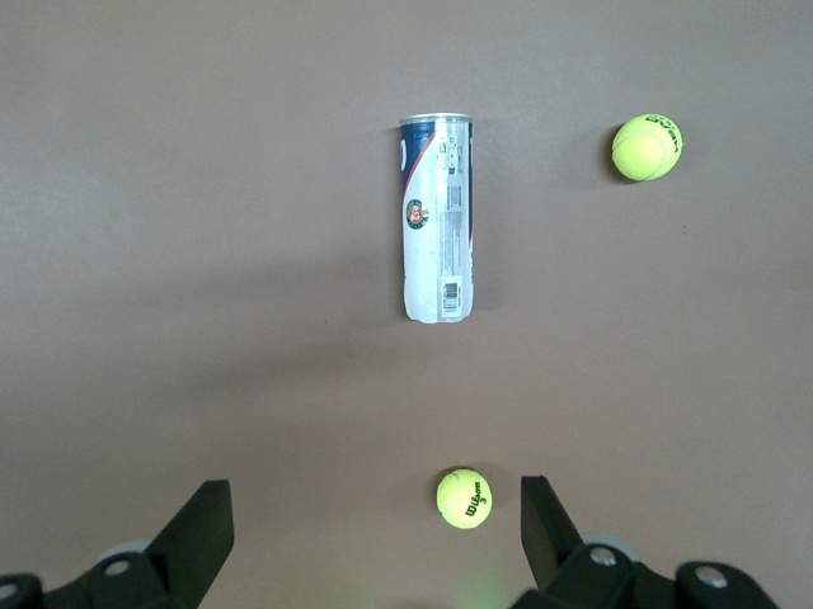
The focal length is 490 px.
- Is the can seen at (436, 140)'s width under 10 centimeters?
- Yep.
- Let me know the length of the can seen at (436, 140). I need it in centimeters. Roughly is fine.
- My estimate is 20 centimeters.
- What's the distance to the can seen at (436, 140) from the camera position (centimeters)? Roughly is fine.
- Roughly 47 centimeters from the viewpoint.
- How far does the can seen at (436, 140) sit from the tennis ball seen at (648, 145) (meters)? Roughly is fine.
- Best guess: 0.21 meters.
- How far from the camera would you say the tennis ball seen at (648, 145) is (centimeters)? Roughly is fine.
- It's 49 centimeters away.
